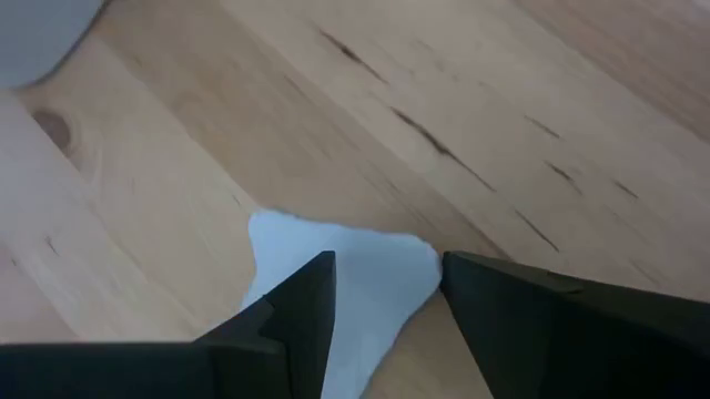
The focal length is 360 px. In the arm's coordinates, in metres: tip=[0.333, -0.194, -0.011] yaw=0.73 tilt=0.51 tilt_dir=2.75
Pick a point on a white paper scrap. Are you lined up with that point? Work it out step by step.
White paper scrap: at (372, 277)
Going straight down, the gripper lands at: (391, 262)
Gap right in the picture ~ -0.004 m
Gap up in the picture ~ -0.004 m
Picture right, in the arm's axes = (cos(yaw), sin(yaw)) = (cos(0.73), sin(0.73)) = (0.745, 0.667)
Picture up, in the arm's axes = (-sin(yaw), cos(yaw)) = (-0.667, 0.745)
Move = gap right * picture right + gap up * picture up = -0.004 * (0.745, 0.667) + (-0.004) * (-0.667, 0.745) = (0.000, -0.006) m
New position = tip + move = (0.333, -0.194) + (0.000, -0.006) = (0.333, -0.200) m
Distance to move = sqrt(0.000**2 + (-0.006)**2) = 0.006 m
Lined up (within 0.02 m)? 0.006 < 0.02, so yes
